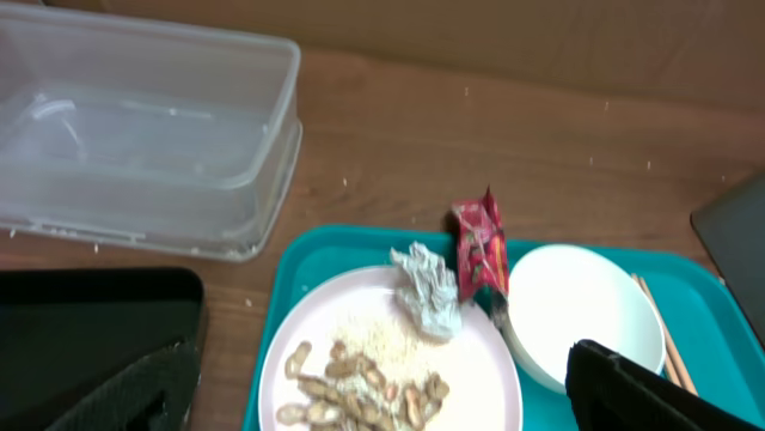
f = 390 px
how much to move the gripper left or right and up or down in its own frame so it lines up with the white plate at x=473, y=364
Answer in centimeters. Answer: 7.2 right / 16.1 down
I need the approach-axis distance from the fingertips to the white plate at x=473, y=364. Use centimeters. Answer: 14.8
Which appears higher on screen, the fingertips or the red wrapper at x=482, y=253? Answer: the red wrapper at x=482, y=253
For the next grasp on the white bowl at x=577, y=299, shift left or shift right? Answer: right
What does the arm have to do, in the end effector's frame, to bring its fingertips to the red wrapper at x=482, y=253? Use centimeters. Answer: 7.7 right / 8.3 down / 18.4 forward
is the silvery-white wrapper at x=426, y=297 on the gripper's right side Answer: yes
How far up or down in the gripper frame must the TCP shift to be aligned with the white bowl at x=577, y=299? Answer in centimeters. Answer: 12.7 down
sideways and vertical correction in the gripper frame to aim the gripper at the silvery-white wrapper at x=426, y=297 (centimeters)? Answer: 3.4 right / 11.1 down
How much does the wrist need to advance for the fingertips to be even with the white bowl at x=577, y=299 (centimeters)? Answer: 18.3
